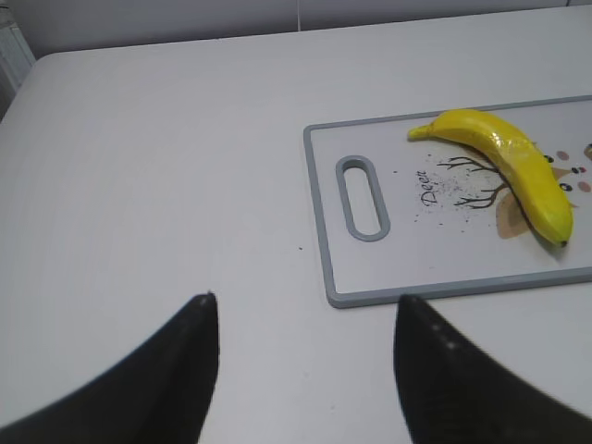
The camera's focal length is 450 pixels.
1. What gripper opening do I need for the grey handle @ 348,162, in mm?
40 mm
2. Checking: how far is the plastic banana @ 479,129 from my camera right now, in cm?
46.0 cm
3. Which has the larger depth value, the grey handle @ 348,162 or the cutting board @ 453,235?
the grey handle
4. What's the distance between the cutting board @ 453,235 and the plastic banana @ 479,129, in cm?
12.1 cm
